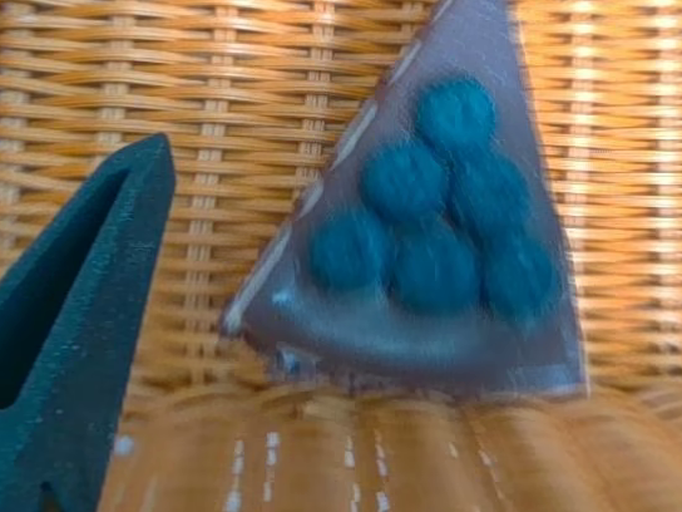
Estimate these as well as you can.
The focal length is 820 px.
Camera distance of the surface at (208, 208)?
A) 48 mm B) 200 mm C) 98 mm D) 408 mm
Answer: B)
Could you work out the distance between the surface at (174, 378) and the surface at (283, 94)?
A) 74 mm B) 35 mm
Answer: A)
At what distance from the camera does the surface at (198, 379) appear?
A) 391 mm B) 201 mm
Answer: B)
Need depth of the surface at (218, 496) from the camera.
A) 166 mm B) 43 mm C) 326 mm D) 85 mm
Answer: A)
